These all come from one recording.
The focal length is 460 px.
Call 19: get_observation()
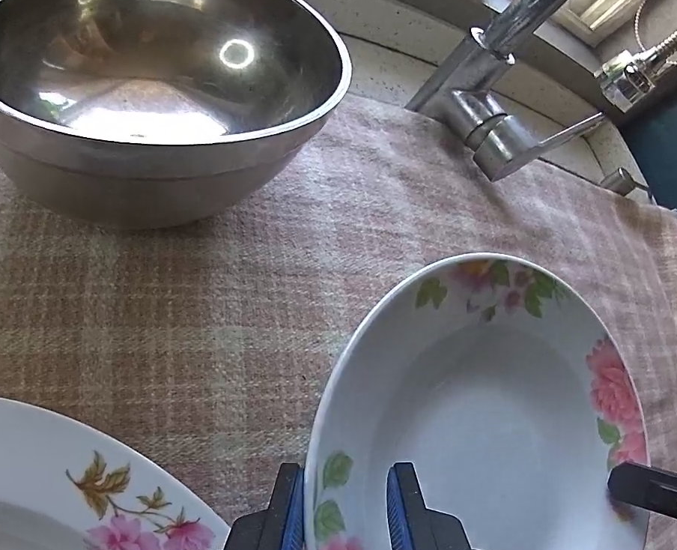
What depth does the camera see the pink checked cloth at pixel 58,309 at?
roughly 14.7 cm

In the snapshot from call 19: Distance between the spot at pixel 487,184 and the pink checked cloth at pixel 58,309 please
roughly 27.6 cm

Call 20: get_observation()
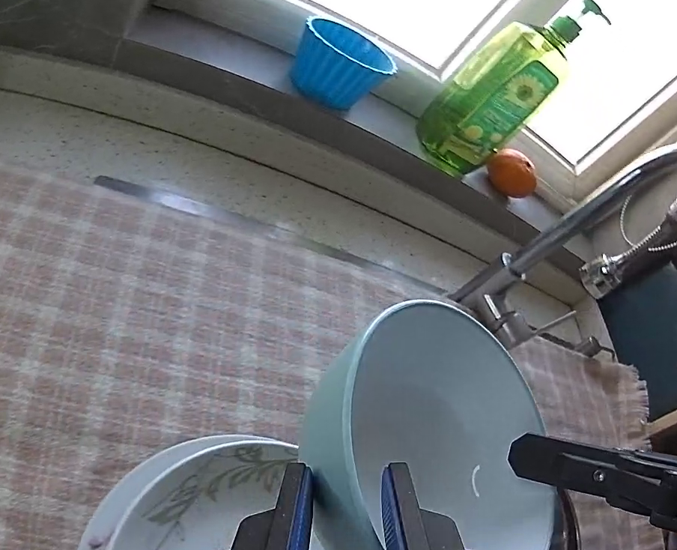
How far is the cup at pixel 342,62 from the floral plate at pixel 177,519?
roughly 42.3 cm

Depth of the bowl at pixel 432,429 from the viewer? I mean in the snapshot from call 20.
roughly 17.0 cm

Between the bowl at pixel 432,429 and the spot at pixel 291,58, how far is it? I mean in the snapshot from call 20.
roughly 49.3 cm

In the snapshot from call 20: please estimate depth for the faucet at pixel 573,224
roughly 40.8 cm

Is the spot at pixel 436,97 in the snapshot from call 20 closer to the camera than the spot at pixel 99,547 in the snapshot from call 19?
no

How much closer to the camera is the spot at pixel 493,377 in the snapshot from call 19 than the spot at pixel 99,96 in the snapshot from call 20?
22.8 cm

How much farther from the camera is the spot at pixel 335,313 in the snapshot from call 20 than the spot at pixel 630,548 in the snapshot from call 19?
23.0 cm

